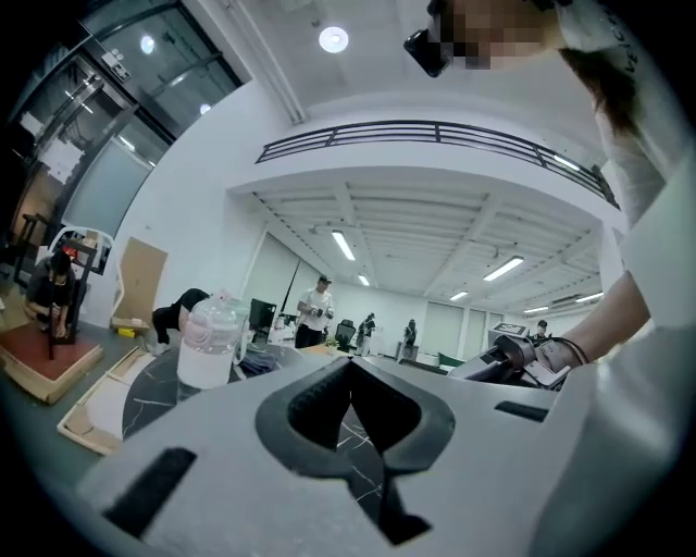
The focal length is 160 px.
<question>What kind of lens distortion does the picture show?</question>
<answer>Strong fisheye curvature with dark corners</answer>
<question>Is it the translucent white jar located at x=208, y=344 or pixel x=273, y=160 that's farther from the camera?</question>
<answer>pixel x=273, y=160</answer>
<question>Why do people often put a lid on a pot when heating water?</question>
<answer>A lid traps heat and steam, so the water boils faster.</answer>
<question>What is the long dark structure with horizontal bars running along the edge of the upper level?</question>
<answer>It is a railing.</answer>
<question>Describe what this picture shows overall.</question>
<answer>A wide, curved view over a gripper shows a clear plastic container on a dark round marbled surface in a large white-walled room, with several people working in the background.</answer>
